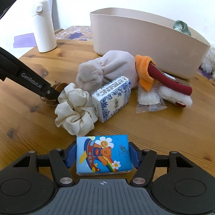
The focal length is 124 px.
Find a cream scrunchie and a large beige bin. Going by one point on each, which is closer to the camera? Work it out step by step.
Cream scrunchie: pixel (75, 110), depth ≈ 17.1 cm
Large beige bin: pixel (145, 41), depth ≈ 20.5 cm
Depths: 17.1 < 20.5
Closer: cream scrunchie
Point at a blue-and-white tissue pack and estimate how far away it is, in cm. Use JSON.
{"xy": [112, 97], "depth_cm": 16.5}
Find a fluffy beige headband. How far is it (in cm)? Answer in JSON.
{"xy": [106, 72], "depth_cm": 18.7}
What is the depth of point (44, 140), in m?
0.164
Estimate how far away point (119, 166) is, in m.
0.109
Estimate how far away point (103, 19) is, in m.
0.195
